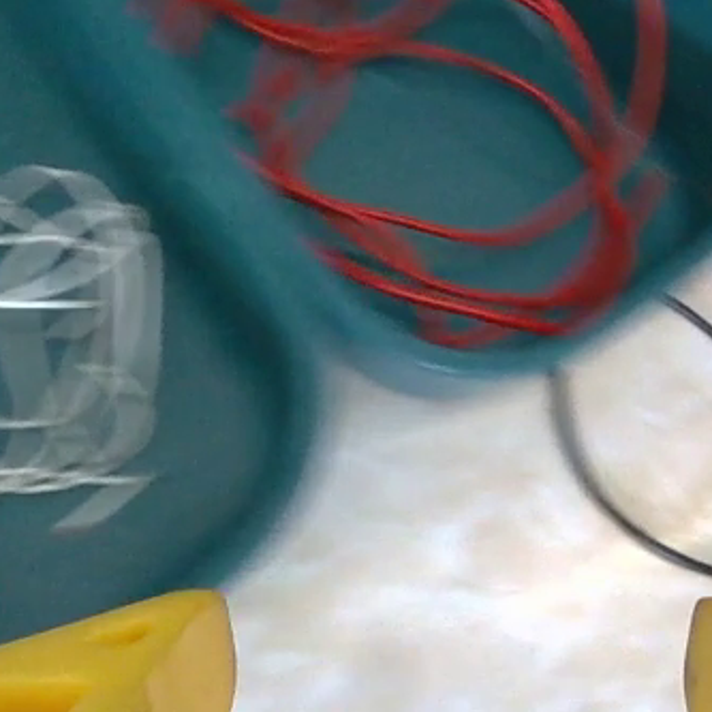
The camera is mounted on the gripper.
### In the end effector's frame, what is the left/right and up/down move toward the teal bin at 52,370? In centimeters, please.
11.5 cm to the left; 4.2 cm down

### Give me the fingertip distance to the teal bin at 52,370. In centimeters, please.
18.3 cm

